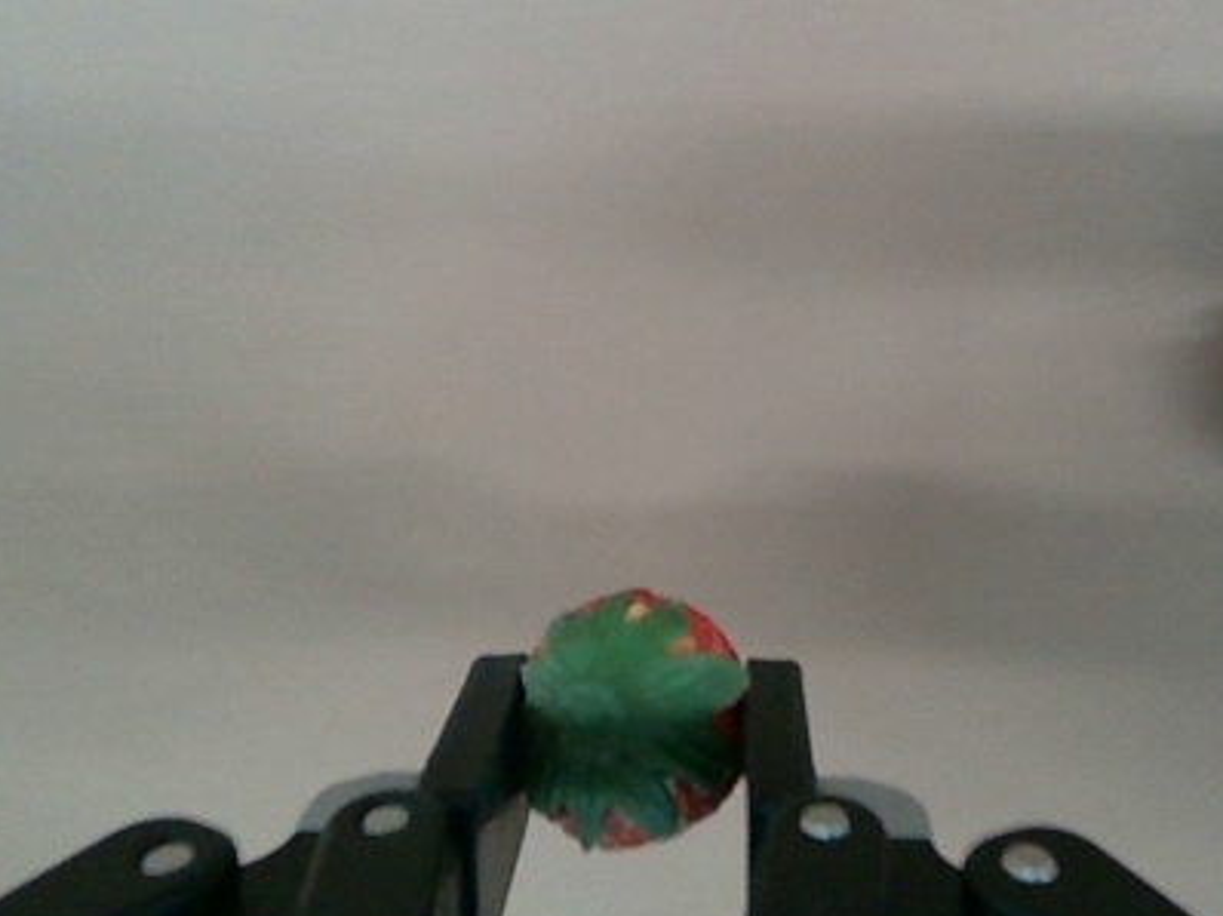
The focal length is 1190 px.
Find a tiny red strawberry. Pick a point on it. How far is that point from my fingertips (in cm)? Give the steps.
Where the fingertips would meet: pixel (642, 730), depth ≈ 16.4 cm
Tiny red strawberry: pixel (631, 717), depth ≈ 13.7 cm
Ahead = object depth - fingertip depth = 13.7 - 16.4 = -2.7 cm
Right of the fingertips ≈ 0.0 cm
Down from the fingertips ≈ -1.1 cm
Straight-line distance = √(ahead² + right² + down²) = √((-2.7)² + 0.0² + (-1.1)²) = 2.9 cm
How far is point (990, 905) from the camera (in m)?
0.104
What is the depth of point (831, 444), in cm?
23.8
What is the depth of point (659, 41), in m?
0.220
